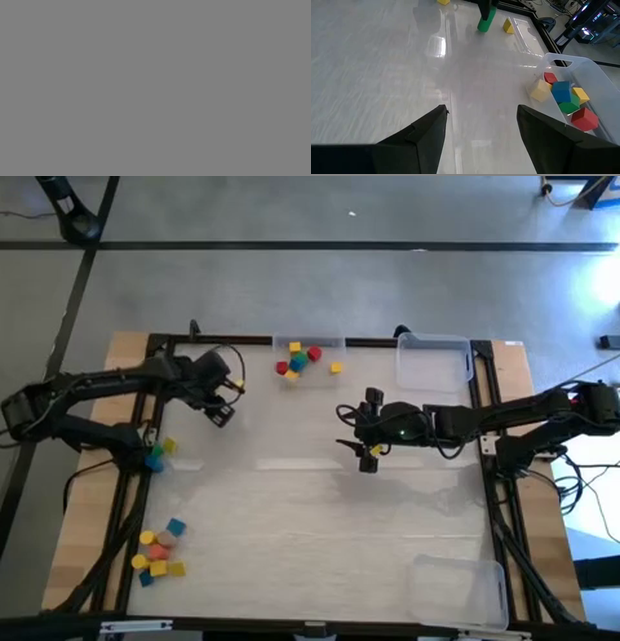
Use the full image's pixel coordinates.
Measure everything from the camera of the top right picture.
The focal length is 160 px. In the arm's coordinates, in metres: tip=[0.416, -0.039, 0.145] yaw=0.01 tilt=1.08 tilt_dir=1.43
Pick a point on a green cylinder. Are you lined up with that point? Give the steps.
Green cylinder: pixel (486, 22)
Spot straight below the gripper: (443, 166)
Error right in the image ≈ 0.067 m
Error up in the image ≈ 0.331 m
Image right, in the arm's axes = (cos(yaw), sin(yaw)) = (cos(0.01), sin(0.01)) = (1.000, 0.010)
Image up, in the arm's axes = (-sin(yaw), cos(yaw)) = (-0.010, 1.000)
Move = error right * image right + error up * image up = 0.067 * (1.000, 0.010) + 0.331 * (-0.010, 1.000) = (0.064, 0.332) m
Goal = tip + move = (0.416, -0.039) + (0.064, 0.332) = (0.480, 0.293) m
Length of the move = sqrt(0.064^2 + 0.332^2) = 0.338 m
Lined up (within 0.02 m)? 0.338 >= 0.02, so no
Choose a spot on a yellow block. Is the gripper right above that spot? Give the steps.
Yellow block: pixel (508, 25)
Spot straight below the gripper: (443, 166)
Error right in the image ≈ 0.146 m
Error up in the image ≈ 0.378 m
Image right, in the arm's axes = (cos(yaw), sin(yaw)) = (cos(0.01), sin(0.01)) = (1.000, 0.010)
Image up, in the arm's axes = (-sin(yaw), cos(yaw)) = (-0.010, 1.000)
Move = error right * image right + error up * image up = 0.146 * (1.000, 0.010) + 0.378 * (-0.010, 1.000) = (0.142, 0.379) m
Goal = tip + move = (0.416, -0.039) + (0.142, 0.379) = (0.558, 0.340) m
Length of the move = sqrt(0.142^2 + 0.379^2) = 0.405 m
Lined up (within 0.02 m)? 0.405 >= 0.02, so no
